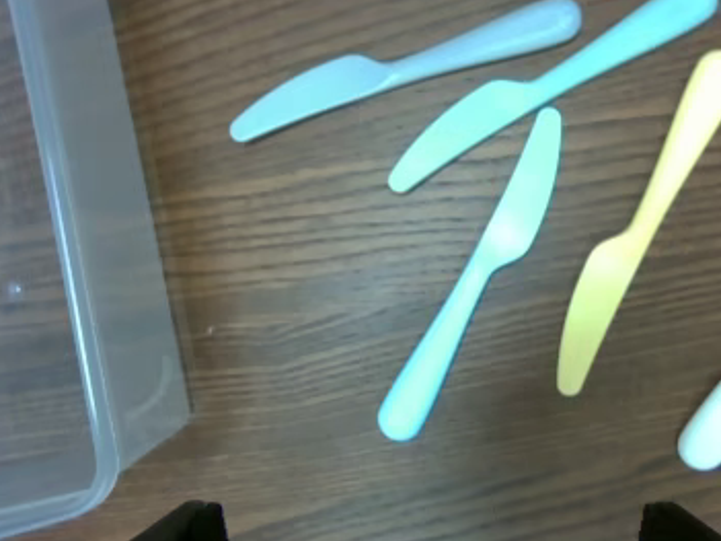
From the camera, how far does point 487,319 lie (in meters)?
0.32

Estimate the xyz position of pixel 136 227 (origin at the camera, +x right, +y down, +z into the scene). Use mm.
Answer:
(-104, -20, 325)

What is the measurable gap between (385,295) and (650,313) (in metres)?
0.13

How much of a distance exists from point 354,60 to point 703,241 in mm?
187

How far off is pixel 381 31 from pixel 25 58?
0.16 meters

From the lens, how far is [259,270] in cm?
33.6

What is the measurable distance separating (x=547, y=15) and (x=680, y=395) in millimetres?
189

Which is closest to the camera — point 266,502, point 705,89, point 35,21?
point 35,21

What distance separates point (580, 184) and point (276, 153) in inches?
5.84

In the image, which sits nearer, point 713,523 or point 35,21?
point 35,21

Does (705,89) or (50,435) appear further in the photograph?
(50,435)

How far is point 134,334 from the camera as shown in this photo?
0.30 metres

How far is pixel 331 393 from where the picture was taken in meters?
0.33

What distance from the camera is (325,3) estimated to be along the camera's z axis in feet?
1.09

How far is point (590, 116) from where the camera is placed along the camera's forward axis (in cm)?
31.0

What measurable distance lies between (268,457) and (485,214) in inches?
6.34

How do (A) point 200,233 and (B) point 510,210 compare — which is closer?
(B) point 510,210

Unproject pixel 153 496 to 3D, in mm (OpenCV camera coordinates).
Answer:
(-105, 115, 345)

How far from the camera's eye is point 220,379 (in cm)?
33.9

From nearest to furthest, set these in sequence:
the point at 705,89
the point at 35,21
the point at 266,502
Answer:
the point at 35,21, the point at 705,89, the point at 266,502

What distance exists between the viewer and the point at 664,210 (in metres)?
0.30

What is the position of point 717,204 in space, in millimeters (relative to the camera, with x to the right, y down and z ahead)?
(168, -31, 299)

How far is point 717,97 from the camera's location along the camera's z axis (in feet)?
0.97
